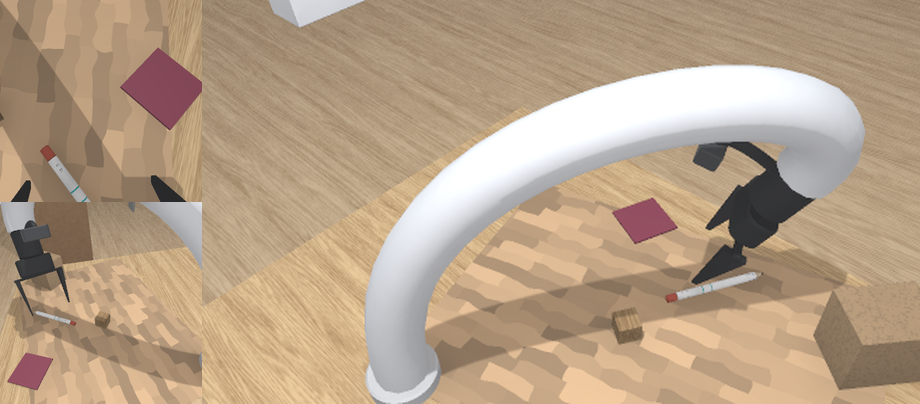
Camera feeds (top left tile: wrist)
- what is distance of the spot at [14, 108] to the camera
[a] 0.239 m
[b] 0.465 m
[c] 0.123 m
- [a] 0.239 m
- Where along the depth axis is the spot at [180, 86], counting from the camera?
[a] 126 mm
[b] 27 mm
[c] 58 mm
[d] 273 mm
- [d] 273 mm
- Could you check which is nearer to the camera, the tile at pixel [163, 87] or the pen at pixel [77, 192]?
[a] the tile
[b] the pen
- [b] the pen
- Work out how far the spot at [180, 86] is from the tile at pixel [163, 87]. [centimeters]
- 2.1 cm
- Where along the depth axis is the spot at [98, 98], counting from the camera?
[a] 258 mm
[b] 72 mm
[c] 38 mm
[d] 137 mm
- [a] 258 mm
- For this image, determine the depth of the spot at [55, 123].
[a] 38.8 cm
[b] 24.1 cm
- [b] 24.1 cm
